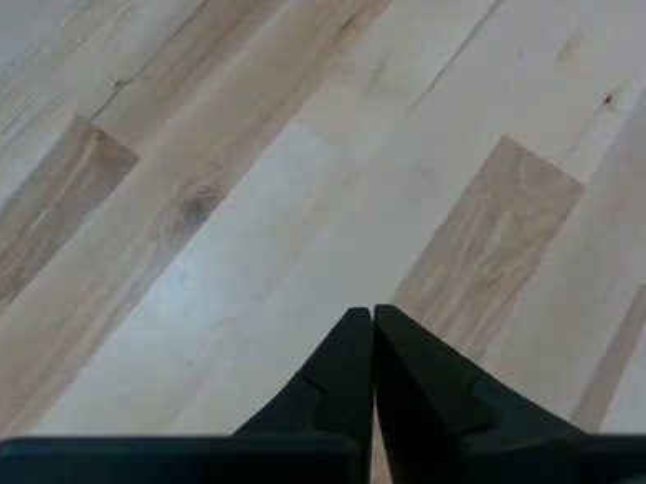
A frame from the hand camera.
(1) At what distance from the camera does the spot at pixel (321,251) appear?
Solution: Somewhere near 24.0 centimeters.
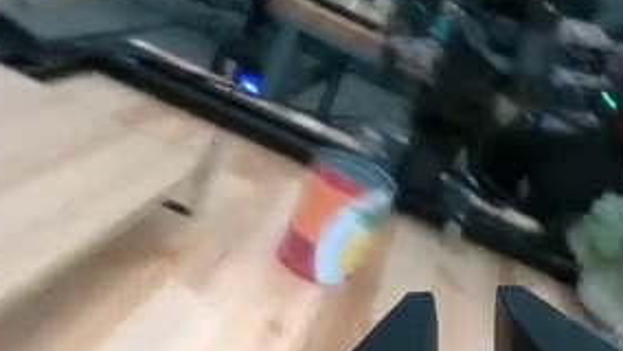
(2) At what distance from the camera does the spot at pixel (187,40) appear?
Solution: Somewhere near 340.5 centimeters.
